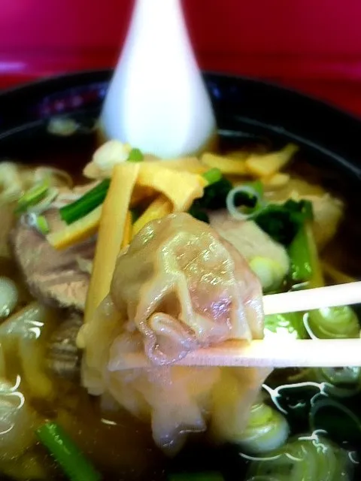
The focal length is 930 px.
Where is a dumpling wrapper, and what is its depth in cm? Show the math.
Position in the image: (173, 324)
Opposite edges: (157, 443), (195, 220)
Span in the image = sqrt((195 - 157)**2 + (443 - 220)**2) = 226 px
Real span ~ 6.5 cm
Depth = focal length * real span / span in the image = 930 * 6.5 / 226 = 26.7 cm
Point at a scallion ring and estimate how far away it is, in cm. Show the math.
Position in the image: (237, 209)
Opposite edges: (227, 208), (262, 197)
Span in the image = sqrt((262 - 227)**2 + (208 - 197)**2) = 37 px
Real span ~ 1.4 cm
Depth = focal length * real span / span in the image = 930 * 1.4 / 37 = 35.2 cm
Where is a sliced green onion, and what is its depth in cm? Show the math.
Position in the image: (66, 453)
Opposite edges: (41, 426), (91, 480)
Span in the image = sqrt((91 - 41)**2 + (480 - 426)**2) = 74 px
Real span ~ 2.3 cm
Depth = focal length * real span / span in the image = 930 * 2.3 / 74 = 28.9 cm
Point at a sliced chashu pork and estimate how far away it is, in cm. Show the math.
Position in the image: (53, 262)
Opposite edges: (45, 214), (72, 307)
Span in the image = sqrt((72 - 45)**2 + (307 - 214)**2) = 97 px
Real span ~ 3.6 cm
Depth = focal length * real span / span in the image = 930 * 3.6 / 97 = 34.5 cm
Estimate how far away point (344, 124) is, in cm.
36.4
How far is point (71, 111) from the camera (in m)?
0.399
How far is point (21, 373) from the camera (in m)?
0.320
